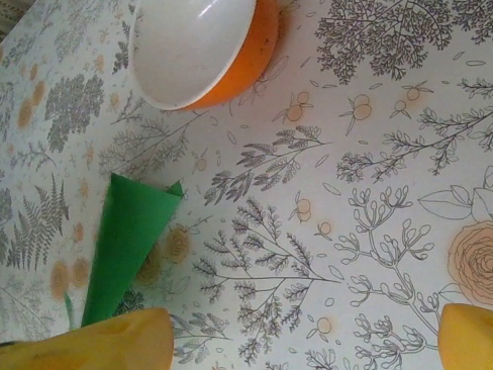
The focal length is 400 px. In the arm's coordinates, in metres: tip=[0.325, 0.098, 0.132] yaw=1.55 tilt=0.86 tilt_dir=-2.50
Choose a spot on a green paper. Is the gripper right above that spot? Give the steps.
Green paper: at (127, 242)
Going straight down, the gripper lands at: (448, 288)
Offset right in the picture ≈ -0.262 m
Offset up in the picture ≈ 0.031 m
Picture right, in the arm's axes = (cos(yaw), sin(yaw)) = (cos(1.55), sin(1.55)) = (0.021, 1.000)
Picture up, in the arm's axes = (-sin(yaw), cos(yaw)) = (-1.000, 0.021)
Move = offset right × picture right + offset up × picture up = -0.262 × (0.021, 1.000) + 0.031 × (-1.000, 0.021) = (-0.037, -0.261) m
Target = tip + move = (0.325, 0.098) + (-0.037, -0.261) = (0.288, -0.163) m
Distance to move = √((-0.037)² + (-0.261)²) = 0.264 m
Lined up (within 0.02 m)? 0.264 ≥ 0.02, so no
